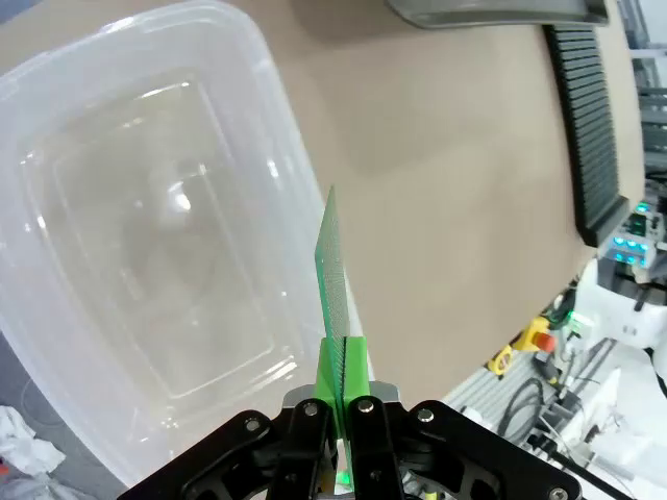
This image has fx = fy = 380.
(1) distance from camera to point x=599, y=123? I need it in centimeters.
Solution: About 52.4 centimeters
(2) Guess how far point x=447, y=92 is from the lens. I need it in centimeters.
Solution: About 38.2 centimeters
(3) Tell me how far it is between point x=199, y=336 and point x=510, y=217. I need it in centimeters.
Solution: About 41.2 centimeters
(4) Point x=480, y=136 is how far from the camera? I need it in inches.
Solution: About 16.5 inches
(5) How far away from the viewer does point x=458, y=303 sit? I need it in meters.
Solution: About 0.460 meters
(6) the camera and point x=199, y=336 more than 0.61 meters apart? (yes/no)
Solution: No
